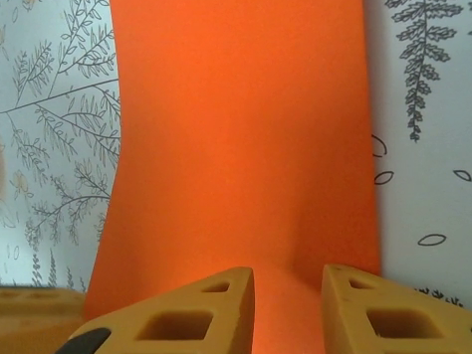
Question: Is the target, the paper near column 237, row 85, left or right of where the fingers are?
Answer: left

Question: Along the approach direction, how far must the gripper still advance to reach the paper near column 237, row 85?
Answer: 0.030 meters

